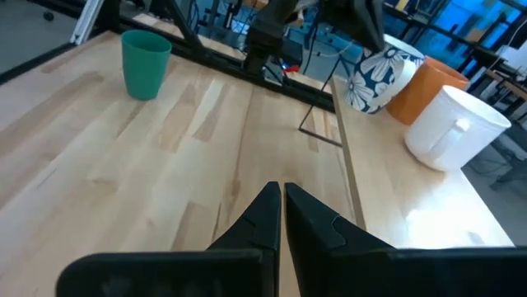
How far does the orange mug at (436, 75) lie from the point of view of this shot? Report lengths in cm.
Close to 39.5 cm.
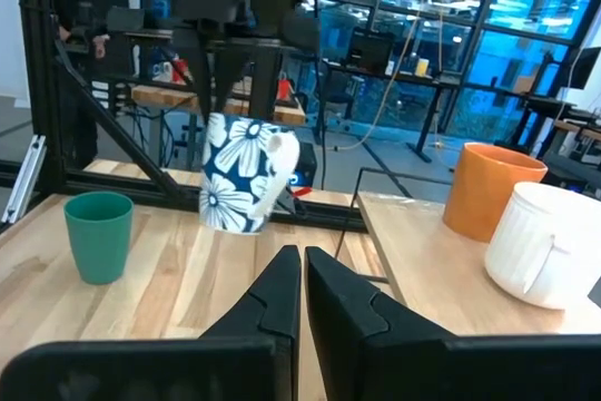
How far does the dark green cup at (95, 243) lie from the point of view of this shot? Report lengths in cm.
Close to 42.6 cm.
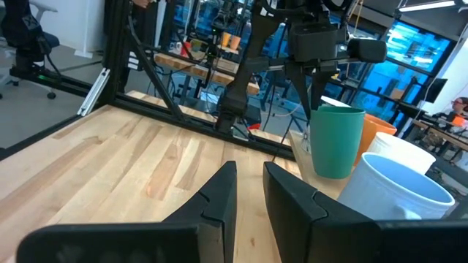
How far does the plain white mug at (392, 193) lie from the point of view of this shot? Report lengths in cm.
Close to 21.2 cm.
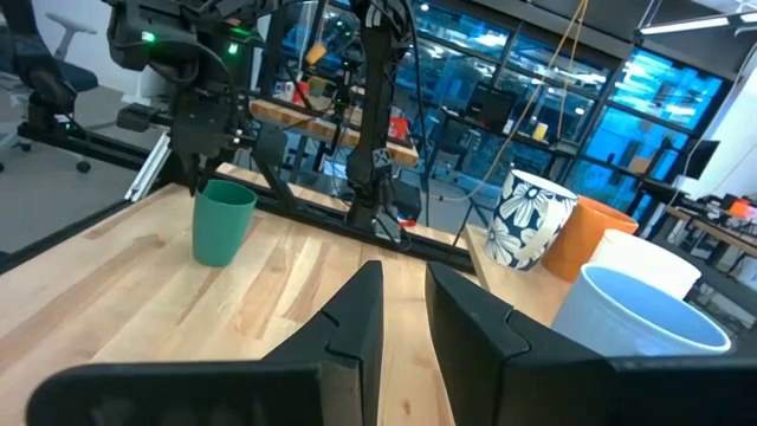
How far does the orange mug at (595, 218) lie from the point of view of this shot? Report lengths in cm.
Close to 45.2 cm.
